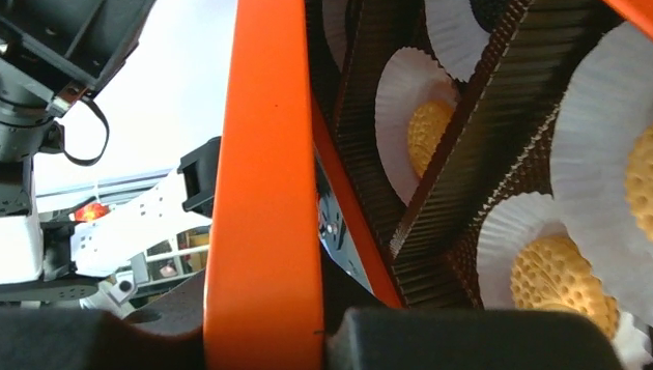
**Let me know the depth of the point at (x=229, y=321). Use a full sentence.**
The camera's distance to the point at (x=229, y=321) comes out to 6 centimeters.

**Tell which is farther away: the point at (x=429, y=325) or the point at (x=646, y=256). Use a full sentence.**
Comparing the point at (x=429, y=325) with the point at (x=646, y=256), the object at greater depth is the point at (x=646, y=256).

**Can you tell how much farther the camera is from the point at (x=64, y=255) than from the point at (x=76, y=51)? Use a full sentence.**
Relative to the point at (x=76, y=51), the point at (x=64, y=255) is further back by 28 centimeters.

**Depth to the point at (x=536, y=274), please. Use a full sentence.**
The z-distance from the camera to the point at (x=536, y=274) is 19 centimeters.

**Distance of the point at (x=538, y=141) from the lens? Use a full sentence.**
The z-distance from the camera to the point at (x=538, y=141) is 19 centimeters.

